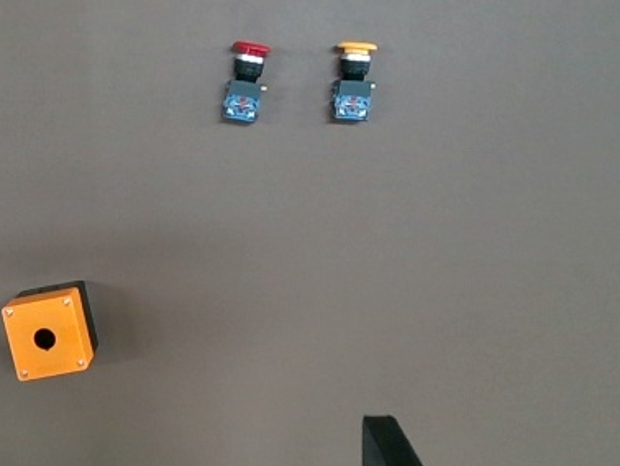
Would you say the orange box at (46,319) is wider than 0.036 m?
(A) Yes
(B) No
A
Find the depth of the red-capped button at (251,48).
(A) 0.63 m
(B) 1.26 m
A
